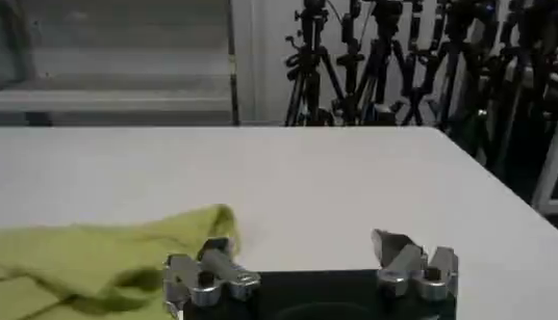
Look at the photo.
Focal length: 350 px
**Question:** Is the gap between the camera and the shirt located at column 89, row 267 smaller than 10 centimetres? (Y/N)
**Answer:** N.

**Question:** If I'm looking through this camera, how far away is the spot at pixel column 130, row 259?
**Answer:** ~33.2 centimetres.

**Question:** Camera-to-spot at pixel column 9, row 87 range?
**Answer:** ~136.6 centimetres.

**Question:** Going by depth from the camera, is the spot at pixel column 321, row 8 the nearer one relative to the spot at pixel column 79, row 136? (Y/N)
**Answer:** N.

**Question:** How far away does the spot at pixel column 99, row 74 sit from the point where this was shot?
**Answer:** ~150.7 centimetres.

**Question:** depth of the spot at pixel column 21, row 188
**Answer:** ~49.7 centimetres.

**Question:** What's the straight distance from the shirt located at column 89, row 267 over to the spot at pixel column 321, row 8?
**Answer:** ~98.1 centimetres.

